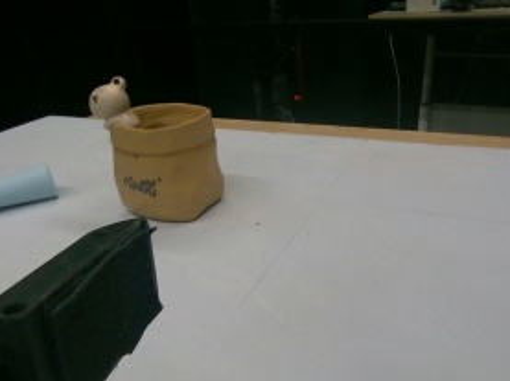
Would the pouch @ (164, 161) be narrow enough to fit between fingers spread 4 cm apart? (Y/N) -> N.
For the pouch @ (164, 161) to end up horizontally centred in the image, which way sideways does it need to move? -> right
